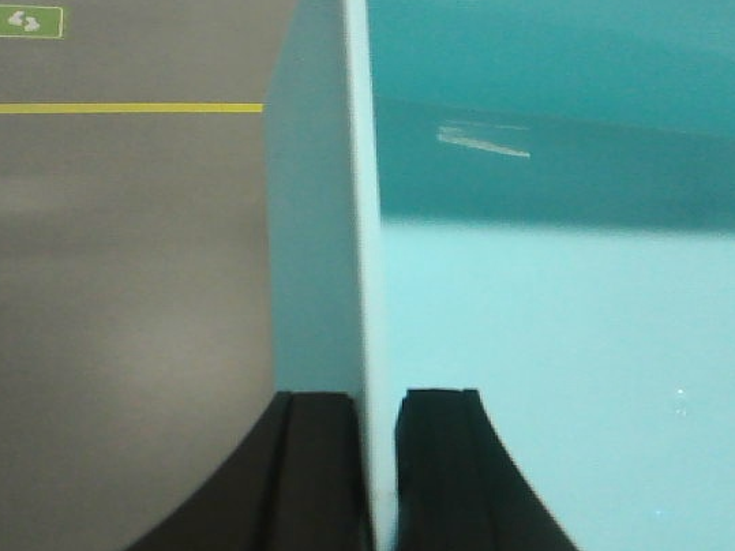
range to the spot at x=371, y=315 - 11.4 centimeters
lens-to-spot at x=288, y=224 distance - 19.7 centimeters
direct distance the spot at x=371, y=315–the blue bin seen at x=597, y=353 - 14.9 centimeters
